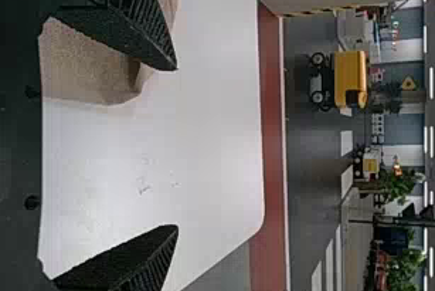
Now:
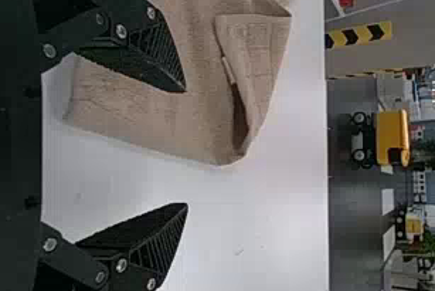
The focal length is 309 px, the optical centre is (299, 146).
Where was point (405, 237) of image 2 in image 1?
[362, 176]
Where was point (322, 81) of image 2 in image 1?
[254, 10]
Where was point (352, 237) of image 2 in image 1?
[310, 178]
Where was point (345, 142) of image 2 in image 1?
[303, 84]
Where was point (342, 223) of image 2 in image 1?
[300, 164]
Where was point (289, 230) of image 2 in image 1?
[214, 168]
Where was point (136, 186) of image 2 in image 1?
out of view
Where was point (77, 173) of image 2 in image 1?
out of view
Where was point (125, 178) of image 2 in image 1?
out of view
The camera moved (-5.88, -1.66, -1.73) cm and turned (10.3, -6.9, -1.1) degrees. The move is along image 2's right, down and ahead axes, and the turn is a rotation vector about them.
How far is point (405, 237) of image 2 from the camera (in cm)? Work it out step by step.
Same point in image 1: (362, 176)
Lens distortion: small
Corrected for the turn = (362, 176) rotated by (-10.3, 6.9, 1.1) degrees = (404, 237)
Parallax in x = 404 − 405 = -1 px, too small to triangulate
Depth ≈ 834.7 cm
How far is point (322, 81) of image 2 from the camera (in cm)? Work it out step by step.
Same point in image 1: (254, 10)
Lens distortion: small
Corrected for the turn = (254, 10) rotated by (-10.3, 6.9, 1.1) degrees = (295, 73)
Parallax in x = 295 − 322 = -27 px
Pixels from centre = 295 − 299 = -4 px
Depth = (focal length × move right − pixels from centre × move ahead) / parallax = (309 × (-5.88) − (-4) × (-1.73)) / (-27) = (-1816.92 − 6.92) / (-27) = -1823.84 / (-27) = 67.5 cm
